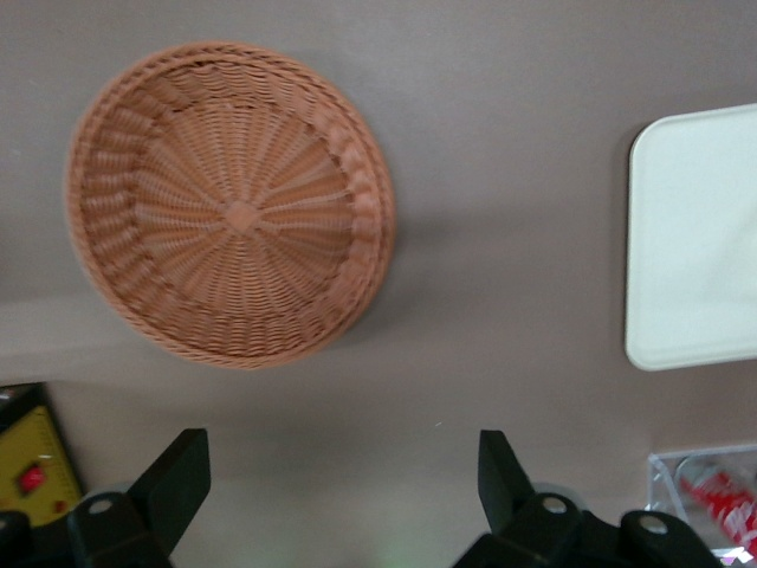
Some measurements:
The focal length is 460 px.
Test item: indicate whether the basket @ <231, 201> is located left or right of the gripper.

left

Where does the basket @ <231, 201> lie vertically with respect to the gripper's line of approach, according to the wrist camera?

9.0 cm up

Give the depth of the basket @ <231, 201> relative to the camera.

45.0 cm

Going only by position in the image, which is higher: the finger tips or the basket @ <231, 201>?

the basket @ <231, 201>

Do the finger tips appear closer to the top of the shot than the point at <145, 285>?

no

